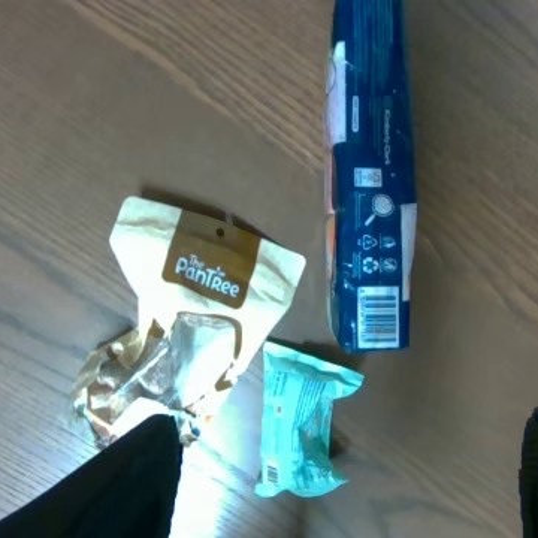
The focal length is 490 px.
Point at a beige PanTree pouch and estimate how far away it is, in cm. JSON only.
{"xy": [211, 277], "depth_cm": 37.9}
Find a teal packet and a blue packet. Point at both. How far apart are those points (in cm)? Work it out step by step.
Teal packet: at (304, 381), depth ≈ 39.2 cm
Blue packet: at (371, 171), depth ≈ 36.2 cm
Gap in the image plane ≈ 17.1 cm
Depth gap = 39.2 − 36.2 = 3.0 cm
Distance = √(gap in the image plane² + depth gap²) = √(17.1² + 3.0²) = 17.4 cm
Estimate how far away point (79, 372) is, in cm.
38.3
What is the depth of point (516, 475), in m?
0.076
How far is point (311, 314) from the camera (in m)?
0.429
